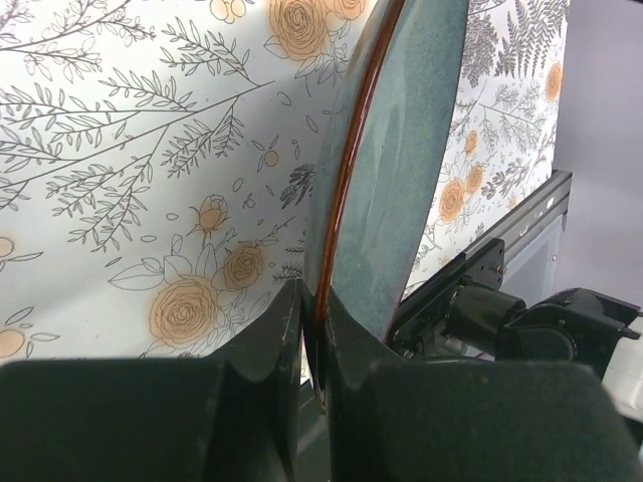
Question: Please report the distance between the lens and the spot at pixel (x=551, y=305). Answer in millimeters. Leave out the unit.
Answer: 321

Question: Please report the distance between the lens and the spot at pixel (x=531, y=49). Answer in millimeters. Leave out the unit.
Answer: 389

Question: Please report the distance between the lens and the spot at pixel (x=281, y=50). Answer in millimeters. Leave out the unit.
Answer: 211

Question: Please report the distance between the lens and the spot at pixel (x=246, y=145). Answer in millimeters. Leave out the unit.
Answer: 213

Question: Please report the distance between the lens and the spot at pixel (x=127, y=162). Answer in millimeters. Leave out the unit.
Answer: 176

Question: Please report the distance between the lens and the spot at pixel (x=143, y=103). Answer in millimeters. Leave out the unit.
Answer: 174

